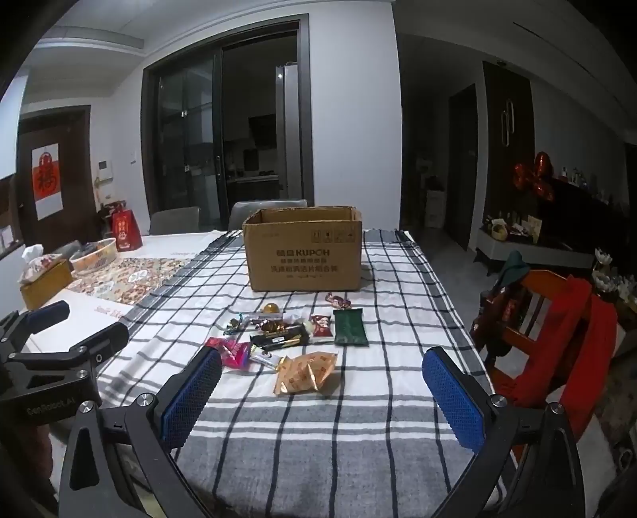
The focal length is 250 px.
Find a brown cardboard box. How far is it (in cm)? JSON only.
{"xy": [308, 249], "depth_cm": 46.8}
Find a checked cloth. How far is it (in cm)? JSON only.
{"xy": [370, 446], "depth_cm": 21.3}
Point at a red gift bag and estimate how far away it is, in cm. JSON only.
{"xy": [127, 234], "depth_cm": 83.4}
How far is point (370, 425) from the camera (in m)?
0.239
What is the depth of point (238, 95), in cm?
299.1
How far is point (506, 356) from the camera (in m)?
1.087
